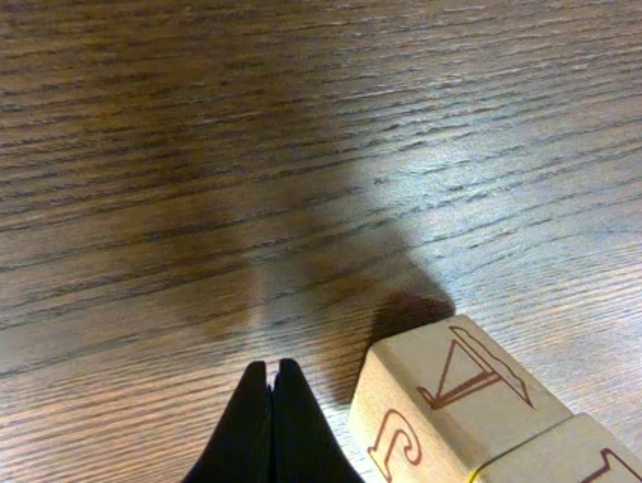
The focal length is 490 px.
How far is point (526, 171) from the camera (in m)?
0.108
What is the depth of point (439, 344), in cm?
10.9
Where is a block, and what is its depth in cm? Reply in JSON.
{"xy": [451, 405], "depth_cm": 9.6}
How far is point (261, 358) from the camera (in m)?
0.106
